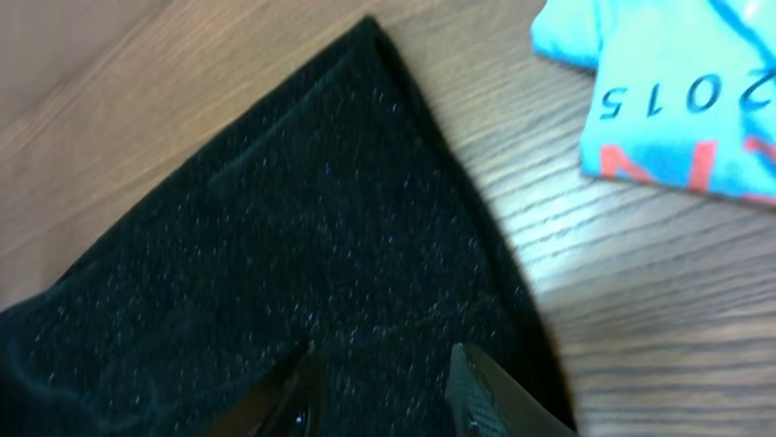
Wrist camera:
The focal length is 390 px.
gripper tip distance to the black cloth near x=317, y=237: 177 millimetres
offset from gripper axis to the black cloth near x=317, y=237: left: 46 millimetres, then down: 51 millimetres
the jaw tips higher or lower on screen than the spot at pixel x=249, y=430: higher
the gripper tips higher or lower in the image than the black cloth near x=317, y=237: lower
